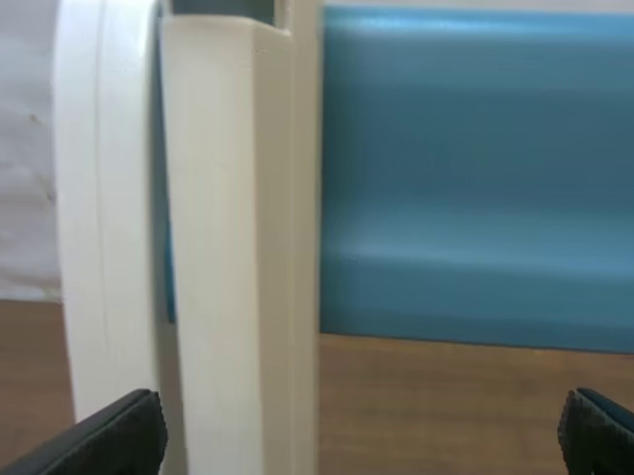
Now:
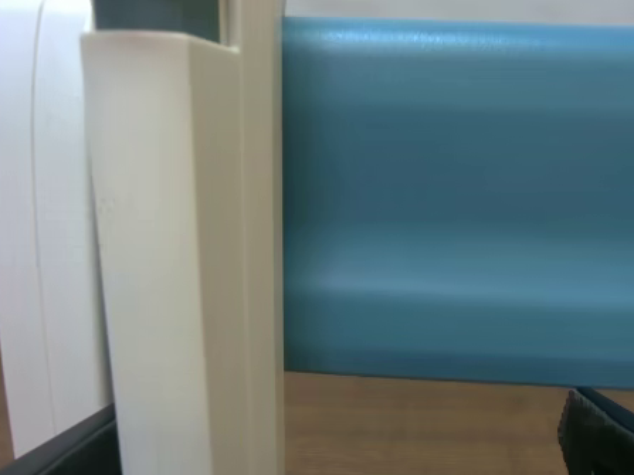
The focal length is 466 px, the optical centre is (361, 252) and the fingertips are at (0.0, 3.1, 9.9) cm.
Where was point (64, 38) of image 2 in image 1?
[125, 24]
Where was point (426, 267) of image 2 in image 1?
[448, 232]
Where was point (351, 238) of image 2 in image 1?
[381, 206]
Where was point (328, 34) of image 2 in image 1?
[363, 21]
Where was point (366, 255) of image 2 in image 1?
[395, 221]
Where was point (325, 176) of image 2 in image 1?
[360, 150]
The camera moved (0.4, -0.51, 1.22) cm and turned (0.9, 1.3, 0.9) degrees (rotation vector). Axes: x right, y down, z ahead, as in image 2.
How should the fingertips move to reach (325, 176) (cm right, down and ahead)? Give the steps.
In image 1: (360, 150)
Lens distortion: small
Without the rotation = (360, 150) rotated by (-0.9, -1.3, -0.9) degrees = (348, 158)
Parallax in x = 348 − 325 = 23 px
Pixels from centre = 348 − 361 = -13 px
Depth = (focal length × move right − pixels from centre × move ahead) / parallax = (466 × 0.4 − (-13) × 1.22) / 23 = (186.4 − (-15.86)) / 23 = 202.26 / 23 = 8.8 cm
Right of the camera = (x − centre x) × depth / focal length = (325 − 361) × 8.8 / 466 = -0.7 cm
Down from the camera = (y − centre y) × depth / focal length = (176 − 252) × 8.8 / 466 = -1.4 cm
Offset = (right, down, depth) − fingertips = (-0.7, -1.4, 8.8) − (0.0, 3.1, 9.9) = (-0.7, -4.5, -1.1) cm
Between the fingers? no
